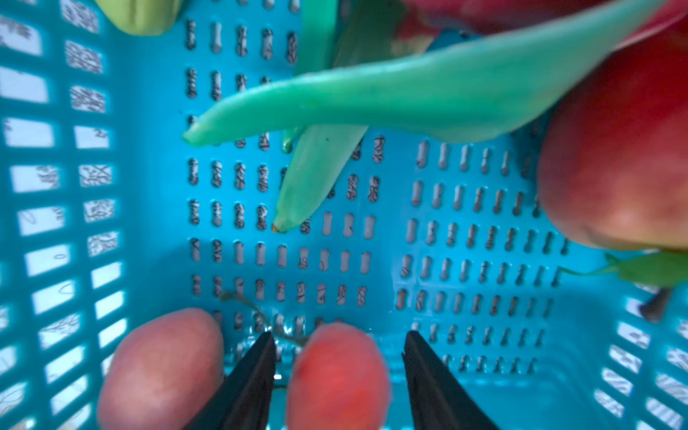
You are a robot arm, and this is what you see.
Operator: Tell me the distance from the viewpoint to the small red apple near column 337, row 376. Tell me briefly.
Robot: Around 7.9 cm.
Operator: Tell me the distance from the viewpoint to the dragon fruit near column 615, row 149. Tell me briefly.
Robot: Around 6.3 cm.
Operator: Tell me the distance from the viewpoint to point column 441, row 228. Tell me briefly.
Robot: Around 10.4 cm.
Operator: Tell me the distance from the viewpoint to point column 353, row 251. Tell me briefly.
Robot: Around 10.4 cm.
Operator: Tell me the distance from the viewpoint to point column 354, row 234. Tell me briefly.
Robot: Around 10.3 cm.
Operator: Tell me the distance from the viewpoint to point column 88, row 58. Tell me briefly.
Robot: Around 7.1 cm.
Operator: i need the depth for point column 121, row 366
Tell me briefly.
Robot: Depth: 7.6 cm.
